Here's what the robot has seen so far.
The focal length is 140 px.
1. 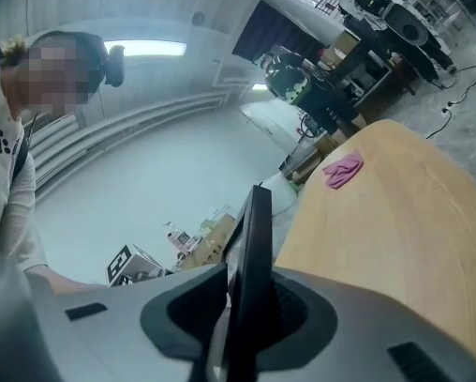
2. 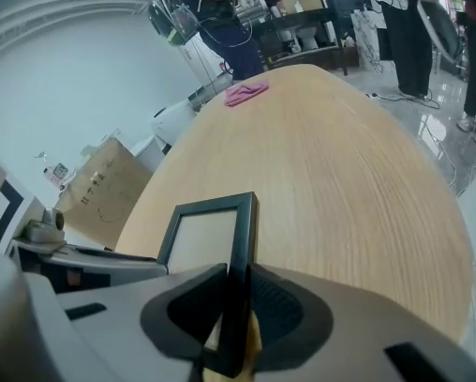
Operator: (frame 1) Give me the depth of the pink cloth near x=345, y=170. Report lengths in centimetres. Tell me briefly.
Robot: Estimated at 41 centimetres.
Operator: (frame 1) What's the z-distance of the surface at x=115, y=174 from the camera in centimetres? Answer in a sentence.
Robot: The surface at x=115, y=174 sits about 153 centimetres away.
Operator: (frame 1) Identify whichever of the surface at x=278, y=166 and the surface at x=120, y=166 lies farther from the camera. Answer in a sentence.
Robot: The surface at x=278, y=166 sits farther back.
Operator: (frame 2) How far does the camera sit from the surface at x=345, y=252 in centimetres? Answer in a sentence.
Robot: It's roughly 8 centimetres from the lens.
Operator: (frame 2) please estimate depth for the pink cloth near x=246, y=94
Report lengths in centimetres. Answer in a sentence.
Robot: Its depth is about 39 centimetres.
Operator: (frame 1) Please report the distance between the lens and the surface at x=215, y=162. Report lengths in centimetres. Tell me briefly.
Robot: 234 centimetres, roughly.
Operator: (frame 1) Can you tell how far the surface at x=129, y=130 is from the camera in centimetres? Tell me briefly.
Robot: Close to 181 centimetres.
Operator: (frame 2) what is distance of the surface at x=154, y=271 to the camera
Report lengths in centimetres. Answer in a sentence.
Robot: The surface at x=154, y=271 sits about 11 centimetres away.
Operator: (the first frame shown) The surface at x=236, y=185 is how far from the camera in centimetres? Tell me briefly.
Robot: Somewhere near 228 centimetres.
